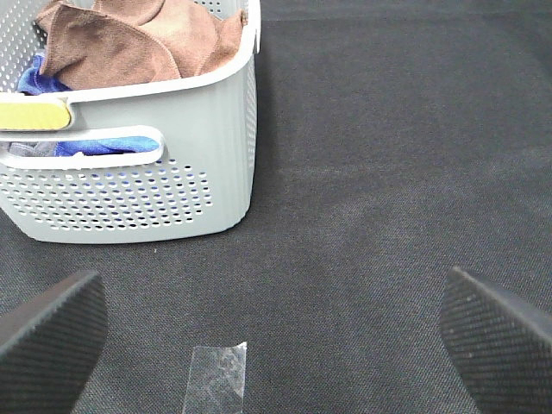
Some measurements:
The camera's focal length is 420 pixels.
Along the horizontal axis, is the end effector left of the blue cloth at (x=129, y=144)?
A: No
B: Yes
A
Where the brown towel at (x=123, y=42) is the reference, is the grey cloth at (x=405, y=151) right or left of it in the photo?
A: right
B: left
A
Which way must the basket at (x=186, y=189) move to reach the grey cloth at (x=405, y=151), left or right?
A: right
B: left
A
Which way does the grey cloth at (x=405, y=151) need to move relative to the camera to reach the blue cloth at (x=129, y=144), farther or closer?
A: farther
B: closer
B
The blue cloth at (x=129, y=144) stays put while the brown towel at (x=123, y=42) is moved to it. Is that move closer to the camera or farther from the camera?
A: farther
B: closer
B
